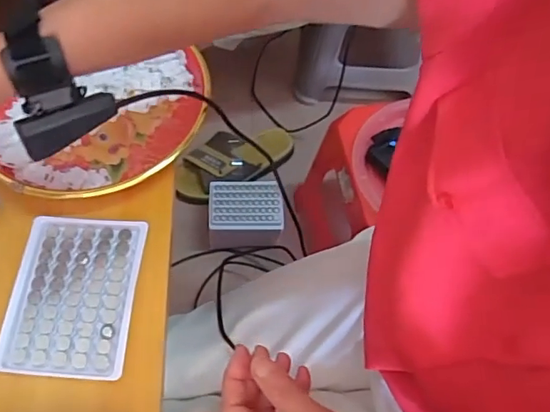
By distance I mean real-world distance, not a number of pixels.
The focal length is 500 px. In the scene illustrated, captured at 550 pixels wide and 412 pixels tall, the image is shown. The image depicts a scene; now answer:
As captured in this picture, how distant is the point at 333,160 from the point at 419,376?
0.651 m

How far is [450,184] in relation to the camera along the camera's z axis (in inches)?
11.35

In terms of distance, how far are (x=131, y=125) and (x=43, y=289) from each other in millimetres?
173

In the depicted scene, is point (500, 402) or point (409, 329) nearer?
point (500, 402)

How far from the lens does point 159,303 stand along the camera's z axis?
411 mm

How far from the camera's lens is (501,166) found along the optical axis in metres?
0.261

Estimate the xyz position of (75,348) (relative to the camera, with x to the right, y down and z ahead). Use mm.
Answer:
(-148, 106, 353)

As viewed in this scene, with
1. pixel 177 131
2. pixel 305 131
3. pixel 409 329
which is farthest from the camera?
pixel 305 131

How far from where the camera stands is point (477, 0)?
233 mm

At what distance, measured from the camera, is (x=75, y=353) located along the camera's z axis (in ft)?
1.152

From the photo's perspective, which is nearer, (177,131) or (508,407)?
(508,407)

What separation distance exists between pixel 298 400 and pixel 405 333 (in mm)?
118

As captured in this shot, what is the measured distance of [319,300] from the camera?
50.8 centimetres

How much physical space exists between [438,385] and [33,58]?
13.35 inches

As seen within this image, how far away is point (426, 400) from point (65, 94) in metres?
0.334

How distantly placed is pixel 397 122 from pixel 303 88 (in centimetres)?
40.6

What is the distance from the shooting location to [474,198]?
11.07 inches

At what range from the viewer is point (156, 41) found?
0.327m

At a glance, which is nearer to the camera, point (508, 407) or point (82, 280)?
point (508, 407)

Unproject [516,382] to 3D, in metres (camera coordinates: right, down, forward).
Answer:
(0.136, 0.102, 0.298)

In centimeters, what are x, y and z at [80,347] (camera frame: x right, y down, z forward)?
(-14.5, 10.5, 35.4)

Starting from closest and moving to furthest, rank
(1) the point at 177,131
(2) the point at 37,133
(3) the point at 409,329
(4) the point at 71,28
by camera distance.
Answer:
(4) the point at 71,28, (2) the point at 37,133, (3) the point at 409,329, (1) the point at 177,131

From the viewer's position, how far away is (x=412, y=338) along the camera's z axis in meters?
0.366
